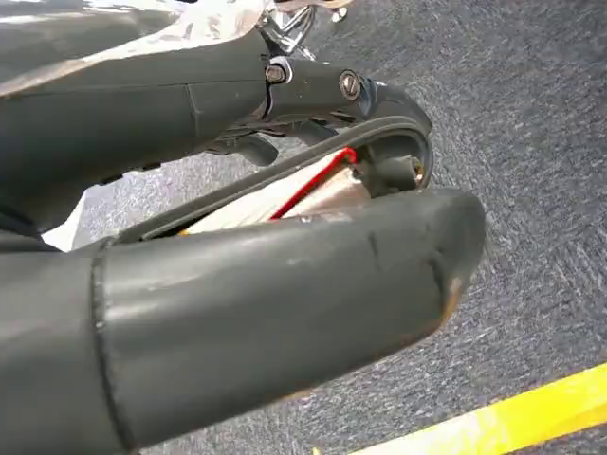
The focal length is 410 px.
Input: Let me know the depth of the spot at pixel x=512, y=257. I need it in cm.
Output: Its depth is about 50.5 centimetres.
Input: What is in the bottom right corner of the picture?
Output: A yellow strip
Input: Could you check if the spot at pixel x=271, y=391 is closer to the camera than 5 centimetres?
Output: Nope.
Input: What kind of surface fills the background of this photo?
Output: The background is a grey, speckled surface that looks like carpet.
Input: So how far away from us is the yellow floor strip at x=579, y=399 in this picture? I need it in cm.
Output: About 39.5 centimetres from the camera.
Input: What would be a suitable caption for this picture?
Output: A close-up of dark robotic fingers above a speckled grey surface.
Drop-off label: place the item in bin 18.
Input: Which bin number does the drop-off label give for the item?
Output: The label says the item goes in bin 18.
